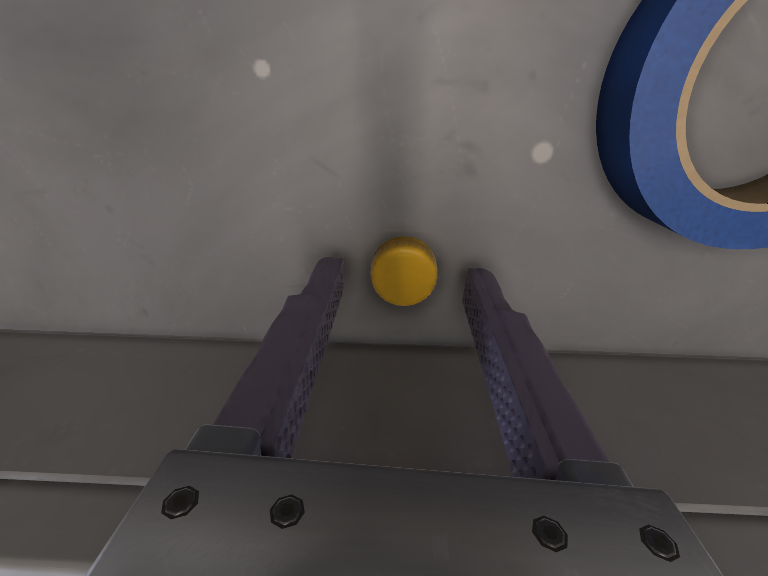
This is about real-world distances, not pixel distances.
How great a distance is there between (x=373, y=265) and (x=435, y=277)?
2.9 cm

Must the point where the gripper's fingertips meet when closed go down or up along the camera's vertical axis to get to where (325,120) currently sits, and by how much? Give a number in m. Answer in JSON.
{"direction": "up", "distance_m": 0.065}

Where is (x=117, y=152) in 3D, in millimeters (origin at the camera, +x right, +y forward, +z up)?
(-116, 163, 59)

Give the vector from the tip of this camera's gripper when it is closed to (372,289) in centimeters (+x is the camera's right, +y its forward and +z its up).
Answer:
(-1.5, 2.1, -0.4)

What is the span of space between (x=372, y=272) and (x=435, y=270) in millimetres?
29

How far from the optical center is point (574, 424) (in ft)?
0.28

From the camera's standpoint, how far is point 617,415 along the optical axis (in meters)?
0.16

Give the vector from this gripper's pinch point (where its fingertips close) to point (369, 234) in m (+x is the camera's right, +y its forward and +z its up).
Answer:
(-0.016, 0.008, 0.021)

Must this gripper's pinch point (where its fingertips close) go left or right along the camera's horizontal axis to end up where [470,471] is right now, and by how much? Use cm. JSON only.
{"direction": "right", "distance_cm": 2.2}

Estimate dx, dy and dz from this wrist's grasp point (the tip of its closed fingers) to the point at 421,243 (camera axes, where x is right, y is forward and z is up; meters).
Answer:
(0.008, 0.006, 0.017)

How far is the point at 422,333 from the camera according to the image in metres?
0.20

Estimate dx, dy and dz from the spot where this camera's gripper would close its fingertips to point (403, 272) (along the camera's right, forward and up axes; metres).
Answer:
(0.000, 0.002, 0.003)

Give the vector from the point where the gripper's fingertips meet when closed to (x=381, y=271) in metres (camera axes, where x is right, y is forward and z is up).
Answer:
(-0.010, 0.002, 0.004)

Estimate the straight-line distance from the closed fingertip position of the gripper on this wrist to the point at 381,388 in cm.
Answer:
5.2

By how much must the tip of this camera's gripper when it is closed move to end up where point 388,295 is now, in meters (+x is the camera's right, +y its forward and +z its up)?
(-0.007, 0.008, -0.007)

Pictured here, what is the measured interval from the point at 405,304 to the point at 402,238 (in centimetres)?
3.1

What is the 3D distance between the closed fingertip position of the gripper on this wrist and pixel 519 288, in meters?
0.06

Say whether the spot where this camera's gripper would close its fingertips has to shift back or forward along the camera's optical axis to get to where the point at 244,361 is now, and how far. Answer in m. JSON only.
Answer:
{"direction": "forward", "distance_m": 0.022}

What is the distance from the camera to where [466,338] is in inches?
7.88

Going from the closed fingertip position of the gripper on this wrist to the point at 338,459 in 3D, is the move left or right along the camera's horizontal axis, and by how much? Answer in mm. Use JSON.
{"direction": "left", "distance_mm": 26}
